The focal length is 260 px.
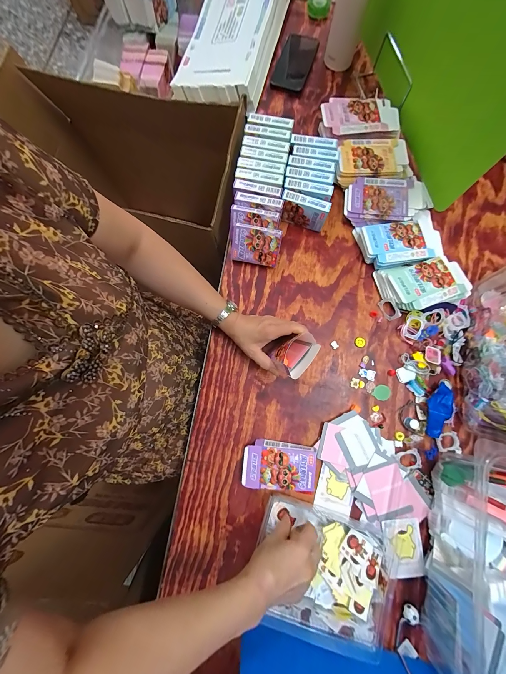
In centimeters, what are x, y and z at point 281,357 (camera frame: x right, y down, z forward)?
(4.6, 3.3, 42.0)

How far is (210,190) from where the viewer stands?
0.77 metres

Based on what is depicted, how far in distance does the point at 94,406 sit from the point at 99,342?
58 mm

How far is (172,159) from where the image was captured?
72.9 cm

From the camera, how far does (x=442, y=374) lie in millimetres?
495

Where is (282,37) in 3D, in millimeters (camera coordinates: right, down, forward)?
(78, -793, 691)

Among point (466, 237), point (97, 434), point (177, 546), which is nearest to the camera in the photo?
point (97, 434)

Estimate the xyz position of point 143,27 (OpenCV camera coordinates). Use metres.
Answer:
(-0.310, -0.875, 0.737)

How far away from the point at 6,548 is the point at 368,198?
69.9 cm

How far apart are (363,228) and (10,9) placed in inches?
104.13

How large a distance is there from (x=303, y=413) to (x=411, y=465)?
20.7 centimetres

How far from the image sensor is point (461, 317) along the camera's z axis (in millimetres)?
501

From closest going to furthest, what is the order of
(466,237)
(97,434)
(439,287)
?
(97,434), (439,287), (466,237)

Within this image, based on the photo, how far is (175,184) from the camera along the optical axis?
0.79m

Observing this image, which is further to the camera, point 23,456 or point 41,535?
point 41,535

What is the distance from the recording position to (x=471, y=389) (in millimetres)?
471

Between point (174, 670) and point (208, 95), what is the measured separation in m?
0.94

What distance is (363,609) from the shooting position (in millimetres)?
386

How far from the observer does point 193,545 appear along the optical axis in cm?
43.1

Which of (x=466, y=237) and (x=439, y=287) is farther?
(x=466, y=237)

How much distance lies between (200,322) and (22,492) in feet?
1.38

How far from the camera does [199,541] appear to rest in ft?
1.43

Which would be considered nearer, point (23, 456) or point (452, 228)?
point (23, 456)
